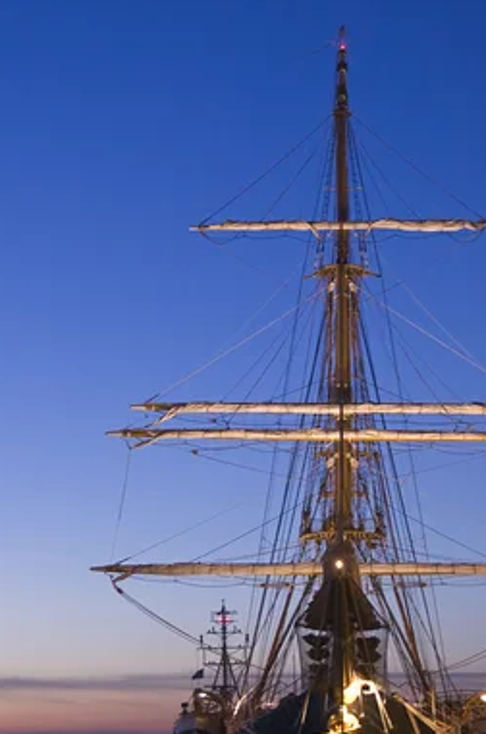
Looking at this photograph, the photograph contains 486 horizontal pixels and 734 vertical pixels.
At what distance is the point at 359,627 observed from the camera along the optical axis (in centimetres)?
3915

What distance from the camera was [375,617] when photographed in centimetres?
4016

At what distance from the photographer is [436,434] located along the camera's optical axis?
51.7 meters

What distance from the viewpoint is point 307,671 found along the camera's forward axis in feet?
132

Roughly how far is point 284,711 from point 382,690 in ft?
7.94

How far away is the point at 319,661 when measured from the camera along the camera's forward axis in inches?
1553

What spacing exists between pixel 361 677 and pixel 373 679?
2.09 feet

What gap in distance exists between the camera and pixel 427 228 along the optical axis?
170 feet

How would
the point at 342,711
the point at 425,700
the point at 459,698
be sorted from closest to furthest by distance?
the point at 342,711, the point at 425,700, the point at 459,698

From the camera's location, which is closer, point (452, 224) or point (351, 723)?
point (351, 723)

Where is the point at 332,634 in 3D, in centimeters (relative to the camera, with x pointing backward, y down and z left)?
(-3894, 654, -219)

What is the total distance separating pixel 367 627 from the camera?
39.7 metres

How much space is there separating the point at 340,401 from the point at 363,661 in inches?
366

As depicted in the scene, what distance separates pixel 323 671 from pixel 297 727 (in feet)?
5.10

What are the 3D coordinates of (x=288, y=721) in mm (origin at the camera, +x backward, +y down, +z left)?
(-38052, 8474, -1084)

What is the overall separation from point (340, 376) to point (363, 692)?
14.7m

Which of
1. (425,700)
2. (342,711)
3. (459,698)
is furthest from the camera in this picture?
(459,698)

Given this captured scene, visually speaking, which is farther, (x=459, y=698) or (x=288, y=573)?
(x=459, y=698)

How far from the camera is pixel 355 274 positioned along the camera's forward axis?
5407 cm

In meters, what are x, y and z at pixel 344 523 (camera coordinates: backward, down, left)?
(-42.84, 4.18, -2.71)

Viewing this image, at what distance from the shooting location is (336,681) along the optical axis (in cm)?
3742

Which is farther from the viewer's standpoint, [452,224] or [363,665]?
[452,224]

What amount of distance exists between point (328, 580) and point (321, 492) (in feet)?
50.1
